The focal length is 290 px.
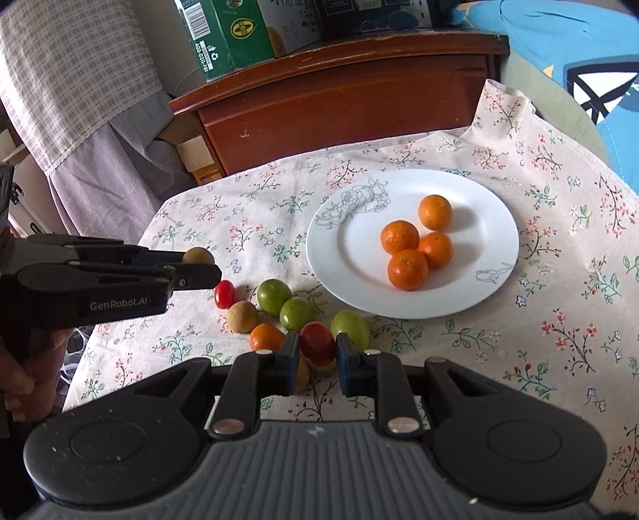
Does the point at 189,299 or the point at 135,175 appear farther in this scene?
the point at 135,175

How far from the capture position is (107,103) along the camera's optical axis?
437 millimetres

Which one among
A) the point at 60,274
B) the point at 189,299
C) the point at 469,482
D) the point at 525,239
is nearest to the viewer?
the point at 469,482

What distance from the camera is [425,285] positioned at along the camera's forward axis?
229 millimetres

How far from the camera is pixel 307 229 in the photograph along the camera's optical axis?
1.078ft

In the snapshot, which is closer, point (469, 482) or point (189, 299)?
point (469, 482)

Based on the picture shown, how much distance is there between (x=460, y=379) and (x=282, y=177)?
0.387m

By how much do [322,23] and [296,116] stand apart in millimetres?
315

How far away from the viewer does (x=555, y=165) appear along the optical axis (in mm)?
223

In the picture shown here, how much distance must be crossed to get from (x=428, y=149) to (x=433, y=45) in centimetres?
15.1

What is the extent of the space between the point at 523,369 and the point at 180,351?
292 mm

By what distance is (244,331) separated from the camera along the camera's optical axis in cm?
24.6

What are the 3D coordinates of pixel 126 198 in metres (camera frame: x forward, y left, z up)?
(0.556, 0.422, 0.156)

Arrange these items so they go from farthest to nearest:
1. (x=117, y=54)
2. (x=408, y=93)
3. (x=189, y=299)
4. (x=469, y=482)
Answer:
(x=117, y=54) > (x=408, y=93) > (x=189, y=299) > (x=469, y=482)

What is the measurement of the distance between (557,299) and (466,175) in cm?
18.4

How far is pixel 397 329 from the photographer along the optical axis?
21.7cm

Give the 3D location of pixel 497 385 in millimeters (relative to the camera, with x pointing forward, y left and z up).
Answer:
(66, -50, -32)

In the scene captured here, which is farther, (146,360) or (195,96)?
(195,96)

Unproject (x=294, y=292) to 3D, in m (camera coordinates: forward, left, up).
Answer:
(0.271, 0.019, -0.022)

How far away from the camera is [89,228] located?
560 mm

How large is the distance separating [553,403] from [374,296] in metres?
0.164

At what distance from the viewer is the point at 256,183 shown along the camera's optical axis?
1.414 feet

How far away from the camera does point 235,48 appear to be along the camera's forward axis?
0.994 ft
